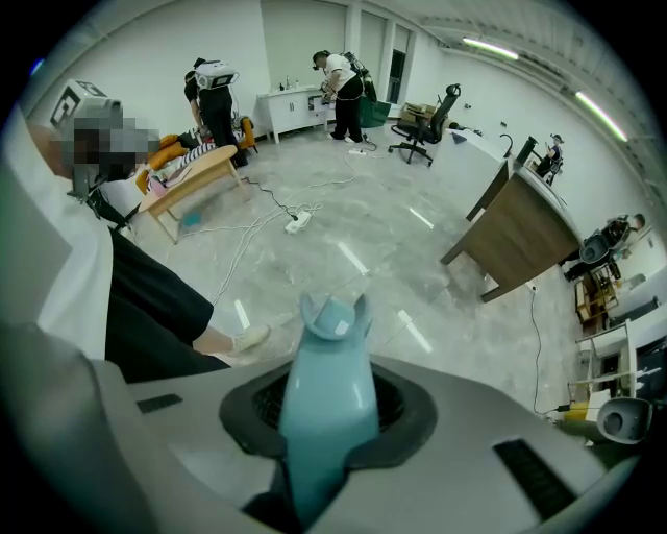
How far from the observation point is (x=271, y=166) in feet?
5.728

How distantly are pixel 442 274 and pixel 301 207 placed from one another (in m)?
1.366

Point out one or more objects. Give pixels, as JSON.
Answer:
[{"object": "teal handle", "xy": [331, 365]}]

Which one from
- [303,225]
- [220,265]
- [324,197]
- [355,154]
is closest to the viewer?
[220,265]

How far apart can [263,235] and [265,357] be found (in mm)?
888

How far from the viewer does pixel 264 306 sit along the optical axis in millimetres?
916

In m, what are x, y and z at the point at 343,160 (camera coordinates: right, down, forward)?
(0.135, -1.551, 1.934)

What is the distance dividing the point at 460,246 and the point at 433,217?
686mm

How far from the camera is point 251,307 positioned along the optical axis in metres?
0.903

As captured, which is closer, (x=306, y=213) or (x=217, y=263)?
(x=217, y=263)

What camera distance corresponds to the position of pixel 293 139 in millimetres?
2321

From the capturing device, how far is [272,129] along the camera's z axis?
1.978 meters

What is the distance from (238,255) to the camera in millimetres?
1077

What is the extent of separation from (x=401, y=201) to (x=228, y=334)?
75.86 inches

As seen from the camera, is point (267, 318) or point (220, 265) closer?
point (267, 318)

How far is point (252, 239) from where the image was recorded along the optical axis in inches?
45.47

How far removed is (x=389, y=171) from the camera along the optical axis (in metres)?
1.841

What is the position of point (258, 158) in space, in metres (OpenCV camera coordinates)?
(-1.082, -1.637, 1.868)
